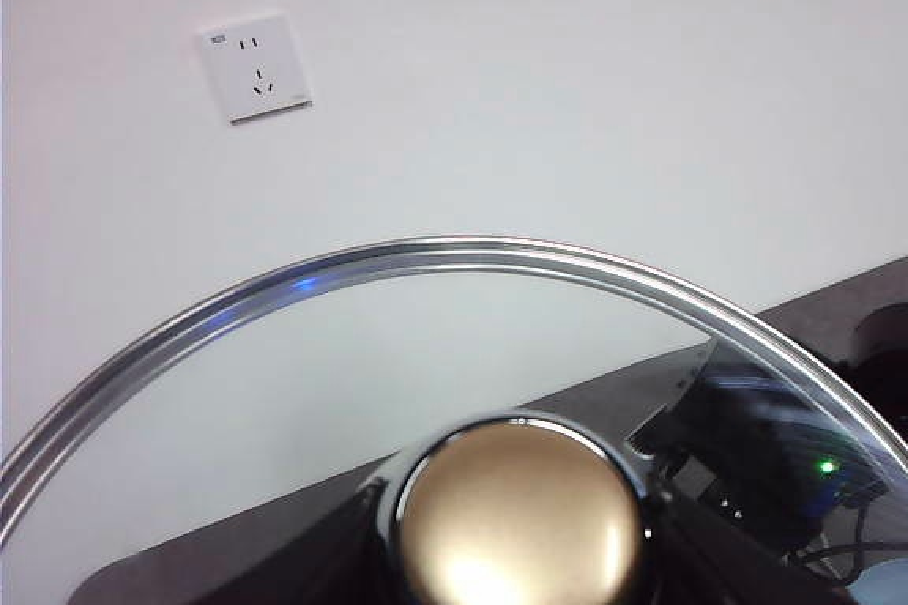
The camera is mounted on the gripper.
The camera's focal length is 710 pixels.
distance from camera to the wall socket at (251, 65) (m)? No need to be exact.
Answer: 0.71 m
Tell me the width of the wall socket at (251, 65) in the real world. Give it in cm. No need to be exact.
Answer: 9 cm
